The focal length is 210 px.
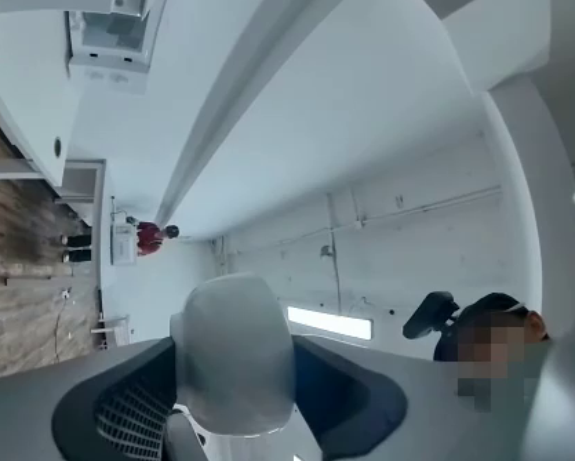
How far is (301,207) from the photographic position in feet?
9.39

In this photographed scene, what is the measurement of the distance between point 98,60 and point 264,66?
669mm

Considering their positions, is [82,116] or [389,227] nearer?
[82,116]

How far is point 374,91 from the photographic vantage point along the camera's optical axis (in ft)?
2.98

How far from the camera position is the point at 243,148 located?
1239mm

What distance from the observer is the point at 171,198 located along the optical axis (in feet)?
7.32

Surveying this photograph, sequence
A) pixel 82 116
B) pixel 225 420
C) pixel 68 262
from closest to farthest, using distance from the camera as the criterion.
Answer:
pixel 225 420 < pixel 82 116 < pixel 68 262

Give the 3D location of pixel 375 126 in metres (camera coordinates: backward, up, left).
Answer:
(-1.219, 0.633, -0.565)

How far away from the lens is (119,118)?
0.84 metres

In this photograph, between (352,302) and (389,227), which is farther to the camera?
(352,302)

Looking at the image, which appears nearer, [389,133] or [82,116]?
[82,116]

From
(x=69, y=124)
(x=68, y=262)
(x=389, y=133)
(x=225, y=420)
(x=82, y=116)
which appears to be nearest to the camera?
(x=225, y=420)

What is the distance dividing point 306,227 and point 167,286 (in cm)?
351.2

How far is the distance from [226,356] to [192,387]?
0.03 m

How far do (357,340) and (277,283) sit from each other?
5.588ft

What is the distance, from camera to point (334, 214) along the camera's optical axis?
2461mm

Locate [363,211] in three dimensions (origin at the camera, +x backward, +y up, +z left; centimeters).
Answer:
(-218.5, 19.1, -79.1)

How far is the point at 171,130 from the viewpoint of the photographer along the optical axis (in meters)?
1.10

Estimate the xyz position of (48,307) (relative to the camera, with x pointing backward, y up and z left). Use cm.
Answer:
(-119.1, -83.3, 240.6)

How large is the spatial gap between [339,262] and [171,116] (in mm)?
2260

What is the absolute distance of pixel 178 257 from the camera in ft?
14.45

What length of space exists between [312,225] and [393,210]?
40.88 inches

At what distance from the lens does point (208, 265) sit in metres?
4.85
